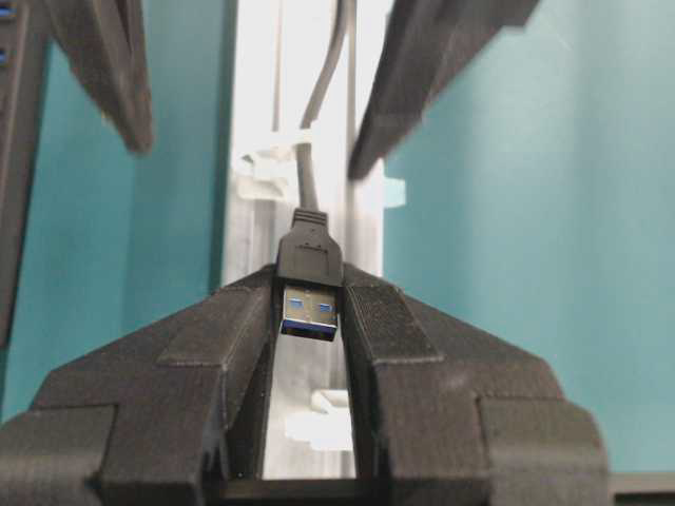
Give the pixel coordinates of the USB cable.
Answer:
(309,283)

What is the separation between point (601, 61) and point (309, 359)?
186mm

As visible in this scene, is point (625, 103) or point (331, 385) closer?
point (331, 385)

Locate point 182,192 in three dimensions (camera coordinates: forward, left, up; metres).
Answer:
(0.281, 0.059, 0.024)

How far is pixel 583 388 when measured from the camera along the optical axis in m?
0.266

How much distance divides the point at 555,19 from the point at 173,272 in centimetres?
20.2

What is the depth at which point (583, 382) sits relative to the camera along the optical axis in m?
0.267

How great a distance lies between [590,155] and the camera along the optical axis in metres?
0.288

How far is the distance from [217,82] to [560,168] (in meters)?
0.152

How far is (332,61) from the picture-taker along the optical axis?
27.9cm

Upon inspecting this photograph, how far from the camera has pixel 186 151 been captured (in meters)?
0.285

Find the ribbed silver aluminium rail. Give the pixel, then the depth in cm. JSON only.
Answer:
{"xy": [252, 127], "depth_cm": 27.3}

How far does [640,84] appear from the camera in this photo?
295 mm

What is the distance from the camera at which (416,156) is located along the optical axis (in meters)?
0.287

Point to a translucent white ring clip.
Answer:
(272, 168)

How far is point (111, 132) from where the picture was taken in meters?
0.287

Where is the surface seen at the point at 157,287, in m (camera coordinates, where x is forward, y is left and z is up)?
(0.272, 0.067, -0.015)

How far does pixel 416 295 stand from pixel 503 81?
0.104 meters

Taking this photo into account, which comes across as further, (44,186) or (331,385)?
(44,186)
